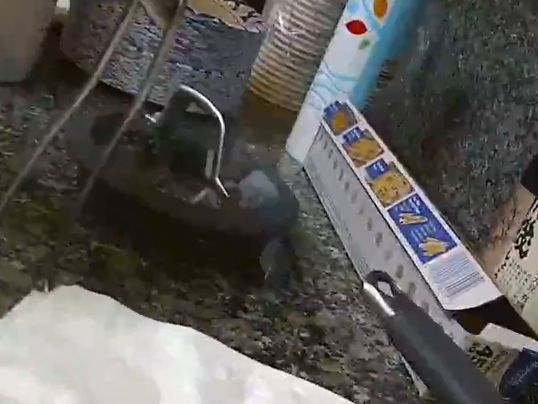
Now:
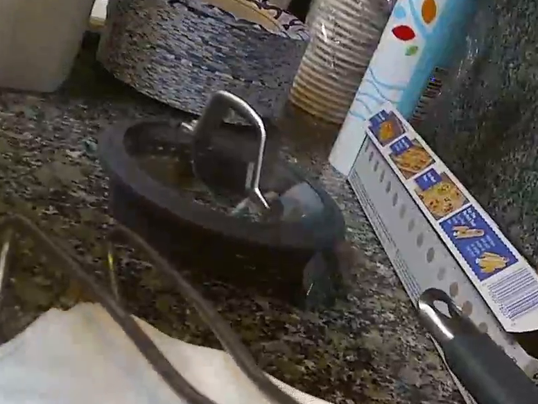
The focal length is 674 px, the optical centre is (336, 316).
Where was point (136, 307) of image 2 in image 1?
[108, 288]
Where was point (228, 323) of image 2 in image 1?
[191, 302]
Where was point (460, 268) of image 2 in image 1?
[405, 251]
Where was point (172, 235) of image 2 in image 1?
[139, 222]
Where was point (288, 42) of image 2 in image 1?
[246, 35]
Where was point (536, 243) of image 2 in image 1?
[481, 226]
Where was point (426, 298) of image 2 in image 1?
[371, 280]
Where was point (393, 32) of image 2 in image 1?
[346, 26]
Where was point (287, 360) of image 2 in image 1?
[246, 337]
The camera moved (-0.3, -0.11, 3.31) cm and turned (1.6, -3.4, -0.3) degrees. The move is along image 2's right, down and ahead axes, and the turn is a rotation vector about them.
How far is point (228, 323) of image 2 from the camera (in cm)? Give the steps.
Same point in image 1: (191, 302)
Lens distortion: small
Without the rotation = (191, 302) rotated by (-1.6, 3.4, 0.3) degrees = (232, 320)
Disparity in x = 232 - 228 = 4 px, too small to triangulate
Depth by eye ≈ 33.5 cm
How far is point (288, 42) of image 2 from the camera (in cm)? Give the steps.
Same point in image 1: (246, 35)
Lens distortion: too large to triangulate
Depth by eye ≈ 55.5 cm
